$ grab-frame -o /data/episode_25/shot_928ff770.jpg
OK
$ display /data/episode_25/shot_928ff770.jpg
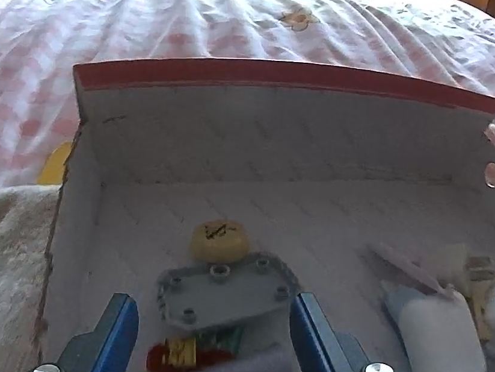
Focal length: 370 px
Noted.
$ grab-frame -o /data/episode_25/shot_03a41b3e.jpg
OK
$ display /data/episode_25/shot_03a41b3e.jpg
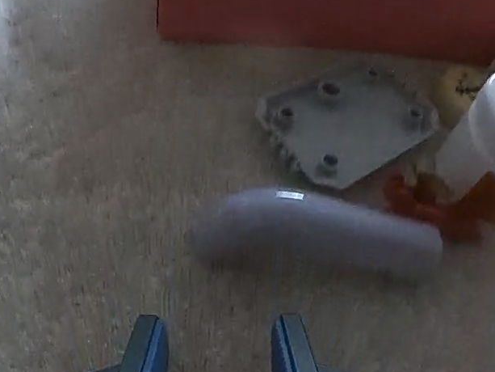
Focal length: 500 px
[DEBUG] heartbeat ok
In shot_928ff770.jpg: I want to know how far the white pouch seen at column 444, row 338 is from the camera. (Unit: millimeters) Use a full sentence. The camera sees the white pouch seen at column 444, row 338 at a depth of 148 mm.
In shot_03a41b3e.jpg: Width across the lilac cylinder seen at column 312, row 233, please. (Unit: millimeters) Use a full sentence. The breadth of the lilac cylinder seen at column 312, row 233 is about 21 mm.
